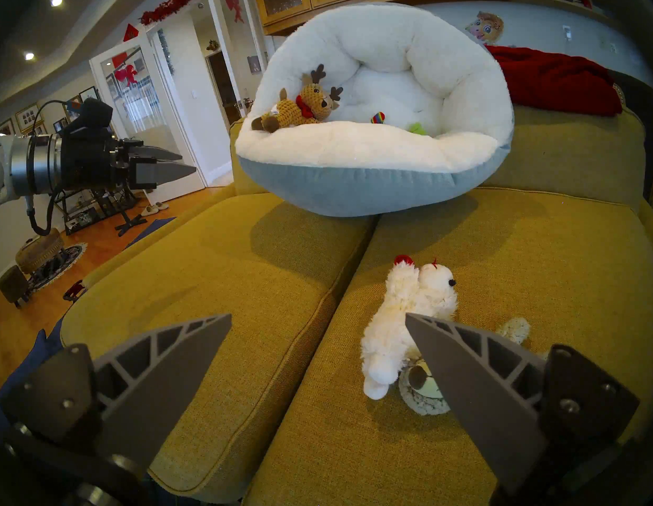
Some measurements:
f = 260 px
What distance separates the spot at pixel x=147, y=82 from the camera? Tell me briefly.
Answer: The spot at pixel x=147, y=82 lies at roughly 253.4 centimetres from the camera.
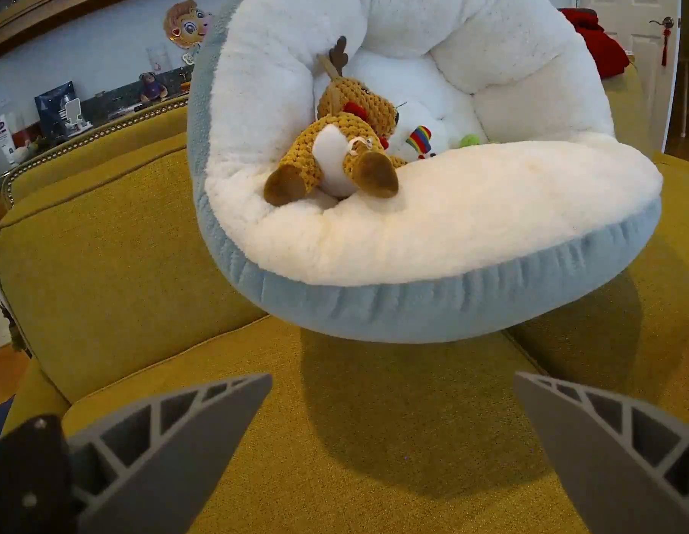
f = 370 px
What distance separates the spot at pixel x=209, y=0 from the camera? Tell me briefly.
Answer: The spot at pixel x=209, y=0 lies at roughly 156.4 centimetres from the camera.
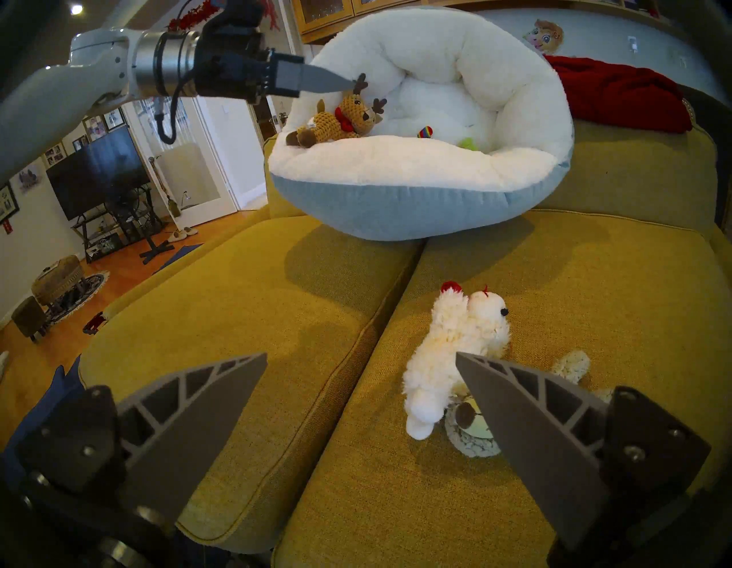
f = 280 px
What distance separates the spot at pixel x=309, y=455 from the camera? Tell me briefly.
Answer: The spot at pixel x=309, y=455 lies at roughly 29.3 centimetres from the camera.
